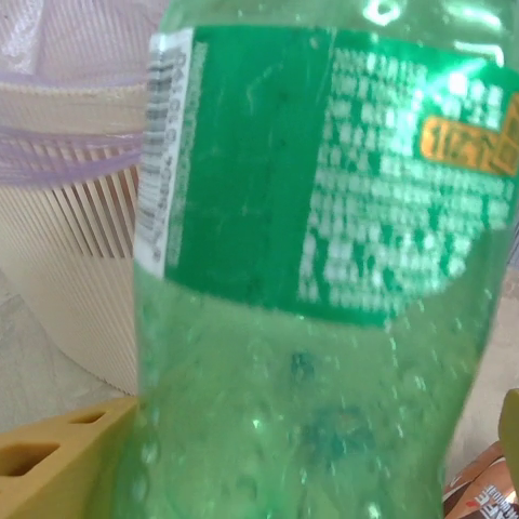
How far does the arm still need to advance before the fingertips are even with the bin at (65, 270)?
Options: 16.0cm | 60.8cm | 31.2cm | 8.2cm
16.0cm
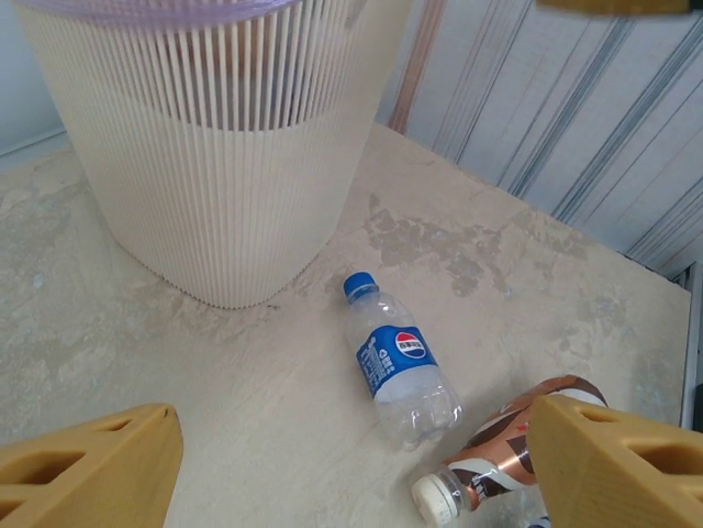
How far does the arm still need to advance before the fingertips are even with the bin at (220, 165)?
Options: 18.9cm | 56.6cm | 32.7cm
18.9cm
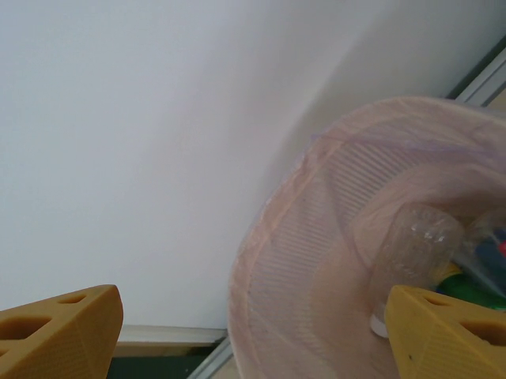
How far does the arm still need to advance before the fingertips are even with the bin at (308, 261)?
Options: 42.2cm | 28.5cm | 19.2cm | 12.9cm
19.2cm
